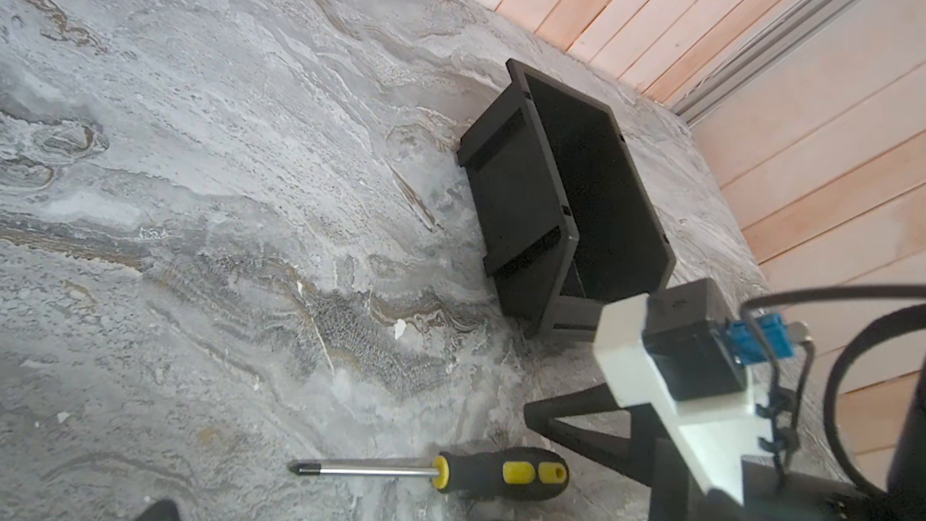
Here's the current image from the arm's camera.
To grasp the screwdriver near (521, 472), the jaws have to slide right.
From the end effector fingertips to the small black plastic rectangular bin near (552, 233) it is 23 centimeters.
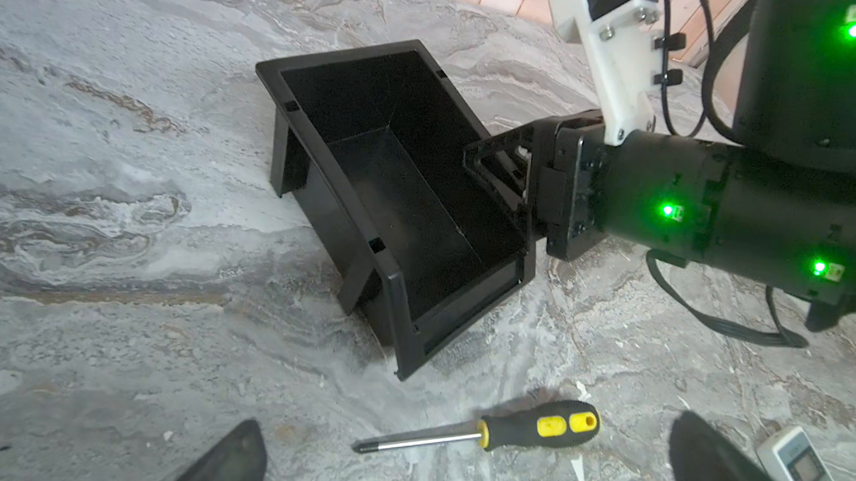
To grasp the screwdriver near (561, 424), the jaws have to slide right.
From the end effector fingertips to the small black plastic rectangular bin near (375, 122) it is 27 centimeters.
